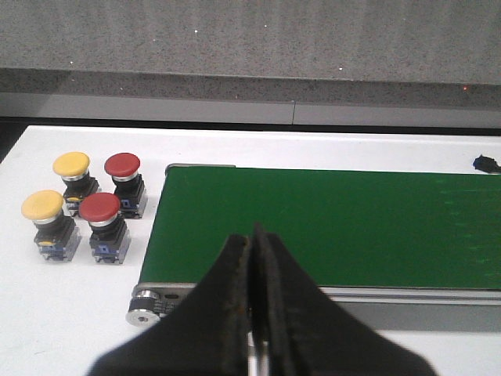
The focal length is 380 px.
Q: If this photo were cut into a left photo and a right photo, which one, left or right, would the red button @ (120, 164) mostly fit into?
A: left
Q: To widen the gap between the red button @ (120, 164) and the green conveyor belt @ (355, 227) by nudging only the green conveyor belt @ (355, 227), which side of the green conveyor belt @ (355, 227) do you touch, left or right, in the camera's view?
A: left
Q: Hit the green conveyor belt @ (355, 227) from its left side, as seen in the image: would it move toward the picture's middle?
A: no
